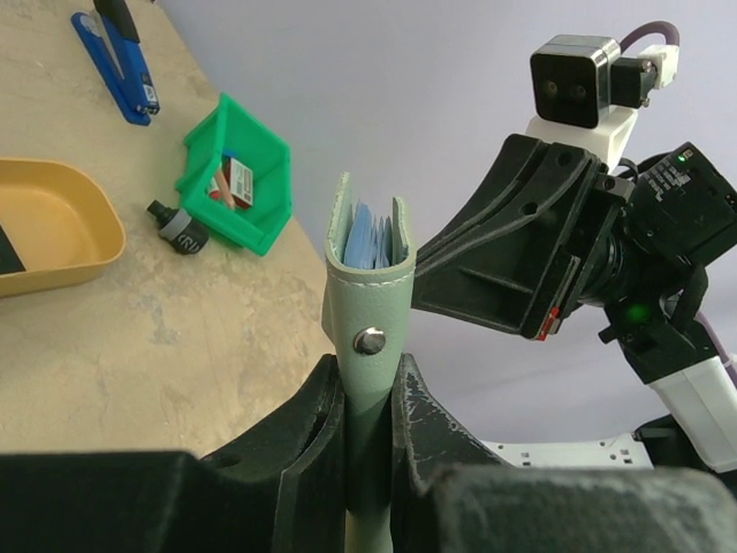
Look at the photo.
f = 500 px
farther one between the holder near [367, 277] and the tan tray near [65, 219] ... the tan tray
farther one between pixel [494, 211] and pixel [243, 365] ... pixel [243, 365]
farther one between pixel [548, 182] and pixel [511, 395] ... pixel [511, 395]
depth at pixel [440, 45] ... 691 mm
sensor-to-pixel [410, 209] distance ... 772 mm
